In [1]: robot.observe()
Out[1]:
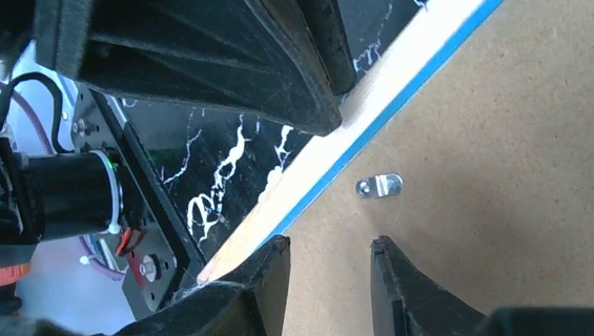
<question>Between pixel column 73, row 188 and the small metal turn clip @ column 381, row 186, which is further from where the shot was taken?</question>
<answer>Pixel column 73, row 188.</answer>
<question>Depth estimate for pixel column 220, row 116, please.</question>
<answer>~26.6 centimetres.</answer>
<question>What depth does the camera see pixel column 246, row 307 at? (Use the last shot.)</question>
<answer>~9.3 centimetres.</answer>
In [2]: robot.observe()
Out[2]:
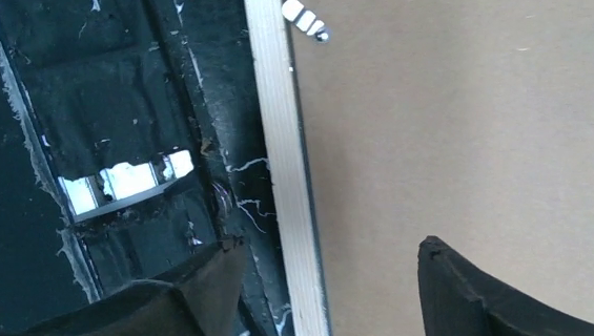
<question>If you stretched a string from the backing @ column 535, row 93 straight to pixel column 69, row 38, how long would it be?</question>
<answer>~21.4 centimetres.</answer>
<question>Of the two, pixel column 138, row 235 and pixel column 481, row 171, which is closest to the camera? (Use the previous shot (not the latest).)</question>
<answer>Pixel column 481, row 171.</answer>
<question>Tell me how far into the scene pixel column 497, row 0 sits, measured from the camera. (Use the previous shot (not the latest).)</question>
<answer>~12.7 centimetres.</answer>
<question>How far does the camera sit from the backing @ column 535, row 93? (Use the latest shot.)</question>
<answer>~20.9 centimetres.</answer>
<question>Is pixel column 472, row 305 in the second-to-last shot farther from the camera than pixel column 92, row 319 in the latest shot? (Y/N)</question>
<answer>Y.</answer>
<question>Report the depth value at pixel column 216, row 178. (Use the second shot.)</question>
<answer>~22.5 centimetres.</answer>
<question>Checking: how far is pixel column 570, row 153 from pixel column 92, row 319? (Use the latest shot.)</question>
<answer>~22.1 centimetres.</answer>
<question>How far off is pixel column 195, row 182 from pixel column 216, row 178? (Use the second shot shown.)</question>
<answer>~1.0 centimetres.</answer>
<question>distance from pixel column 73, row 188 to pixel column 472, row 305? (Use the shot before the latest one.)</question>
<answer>~28.9 centimetres.</answer>
